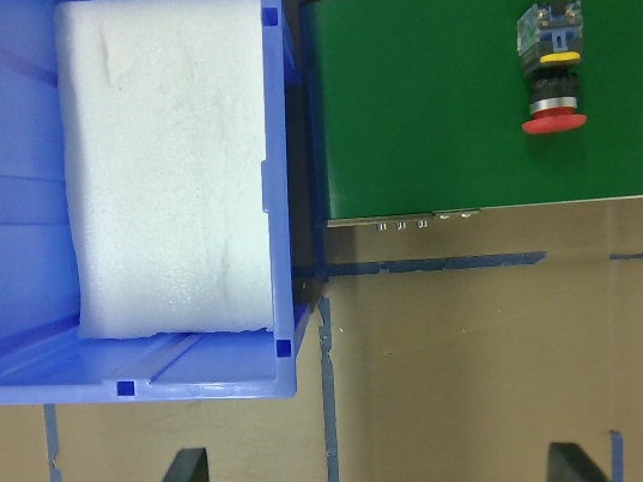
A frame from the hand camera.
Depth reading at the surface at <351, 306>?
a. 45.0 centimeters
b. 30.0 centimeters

a

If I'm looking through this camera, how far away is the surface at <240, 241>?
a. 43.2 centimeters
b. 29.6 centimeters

a

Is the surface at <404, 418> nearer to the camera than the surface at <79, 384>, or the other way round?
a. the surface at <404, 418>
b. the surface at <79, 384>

b

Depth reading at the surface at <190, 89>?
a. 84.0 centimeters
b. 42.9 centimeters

b

